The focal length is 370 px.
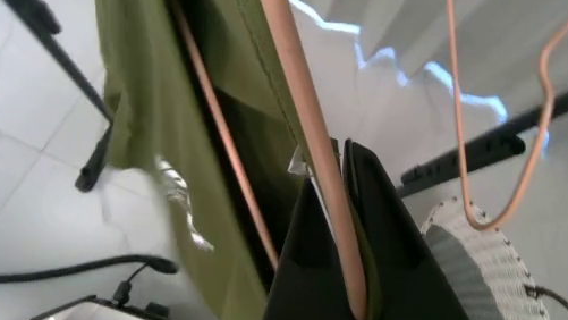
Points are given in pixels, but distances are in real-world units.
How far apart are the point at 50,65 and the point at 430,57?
1.159 meters

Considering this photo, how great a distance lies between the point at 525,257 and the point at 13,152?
1606mm

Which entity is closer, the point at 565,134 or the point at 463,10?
the point at 463,10

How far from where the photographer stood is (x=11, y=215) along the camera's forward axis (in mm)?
1016

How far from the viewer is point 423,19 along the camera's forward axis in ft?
3.541

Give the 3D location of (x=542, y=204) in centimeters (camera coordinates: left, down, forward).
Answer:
(-93.3, 16.1, 125.2)

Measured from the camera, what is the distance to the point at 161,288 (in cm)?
101.5

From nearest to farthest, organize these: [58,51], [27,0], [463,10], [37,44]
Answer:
[27,0]
[58,51]
[463,10]
[37,44]

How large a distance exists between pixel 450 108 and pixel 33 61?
53.20 inches

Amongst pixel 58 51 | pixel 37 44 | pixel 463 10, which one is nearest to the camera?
pixel 58 51

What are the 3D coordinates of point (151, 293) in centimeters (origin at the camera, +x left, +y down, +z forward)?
(35.4, 35.8, 100.9)

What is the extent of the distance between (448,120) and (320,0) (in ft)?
2.003

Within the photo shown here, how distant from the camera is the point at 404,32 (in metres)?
1.148

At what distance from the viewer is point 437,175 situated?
592mm

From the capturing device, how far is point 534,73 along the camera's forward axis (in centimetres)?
109.7

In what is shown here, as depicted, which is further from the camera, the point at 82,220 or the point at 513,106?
the point at 513,106

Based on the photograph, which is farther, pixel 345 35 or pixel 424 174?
pixel 345 35

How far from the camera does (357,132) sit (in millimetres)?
1209

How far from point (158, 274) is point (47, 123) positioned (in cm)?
53.5

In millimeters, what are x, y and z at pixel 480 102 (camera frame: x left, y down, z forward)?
(-725, -212, 1307)

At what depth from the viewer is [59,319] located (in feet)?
2.449

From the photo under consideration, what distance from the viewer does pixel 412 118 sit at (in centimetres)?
125.5

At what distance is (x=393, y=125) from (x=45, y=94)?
107.3 centimetres
